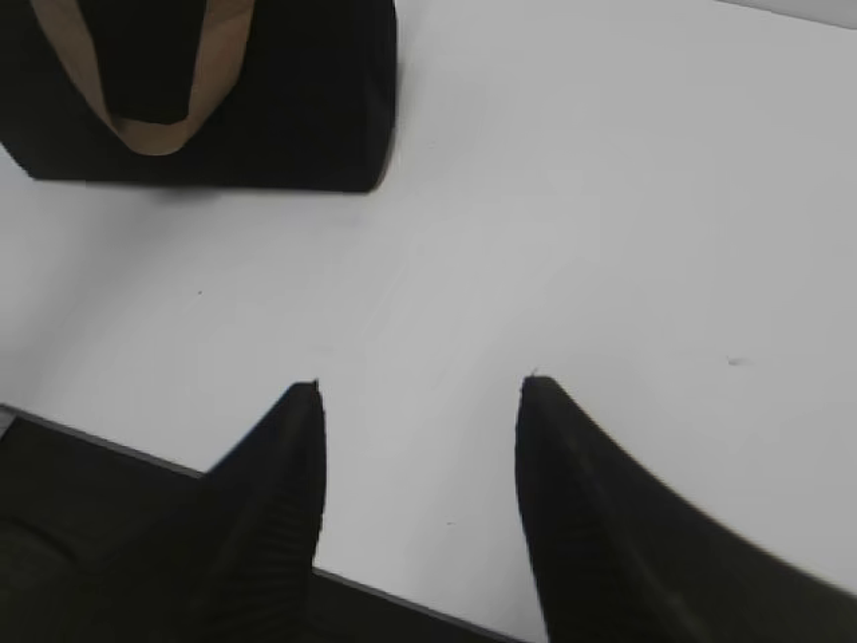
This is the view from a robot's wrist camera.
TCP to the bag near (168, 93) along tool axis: 31.8 cm
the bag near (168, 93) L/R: Left
